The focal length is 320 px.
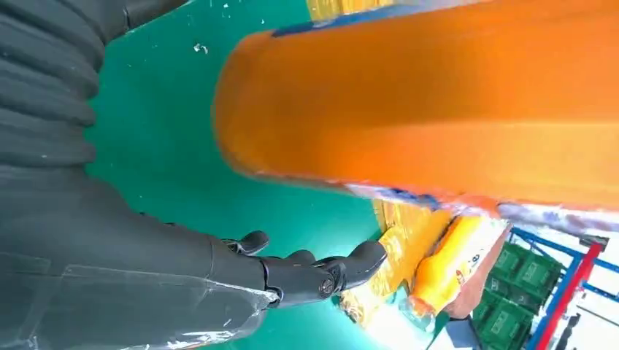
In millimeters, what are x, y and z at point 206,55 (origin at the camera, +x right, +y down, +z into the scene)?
(-73, -87, 225)

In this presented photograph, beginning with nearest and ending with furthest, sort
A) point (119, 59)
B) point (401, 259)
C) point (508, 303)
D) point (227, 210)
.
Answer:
point (119, 59)
point (227, 210)
point (401, 259)
point (508, 303)

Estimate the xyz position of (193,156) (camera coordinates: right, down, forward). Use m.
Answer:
(-0.089, -0.016, 0.240)

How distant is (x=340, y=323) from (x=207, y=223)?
0.952 feet

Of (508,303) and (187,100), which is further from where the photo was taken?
(508,303)

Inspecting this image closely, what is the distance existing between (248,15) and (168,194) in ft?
0.483

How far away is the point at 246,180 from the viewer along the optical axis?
10.98 inches

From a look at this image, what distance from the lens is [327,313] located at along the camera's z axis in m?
0.428

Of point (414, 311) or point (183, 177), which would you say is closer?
point (183, 177)

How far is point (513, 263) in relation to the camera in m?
2.883

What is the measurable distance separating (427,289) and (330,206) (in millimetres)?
274

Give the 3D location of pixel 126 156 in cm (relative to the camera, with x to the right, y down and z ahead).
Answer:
(-12.2, -1.4, 21.0)

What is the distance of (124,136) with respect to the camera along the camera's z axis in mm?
205

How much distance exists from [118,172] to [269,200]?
0.132m

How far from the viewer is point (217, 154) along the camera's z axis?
25.3 centimetres

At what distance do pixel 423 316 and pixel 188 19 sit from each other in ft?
1.742

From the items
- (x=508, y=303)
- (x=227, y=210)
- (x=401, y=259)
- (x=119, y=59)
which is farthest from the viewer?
(x=508, y=303)

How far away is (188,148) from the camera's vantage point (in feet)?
0.775

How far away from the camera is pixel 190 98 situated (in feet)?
0.743

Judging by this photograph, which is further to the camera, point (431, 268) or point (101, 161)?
point (431, 268)

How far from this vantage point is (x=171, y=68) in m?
0.212

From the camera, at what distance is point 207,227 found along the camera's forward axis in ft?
0.875
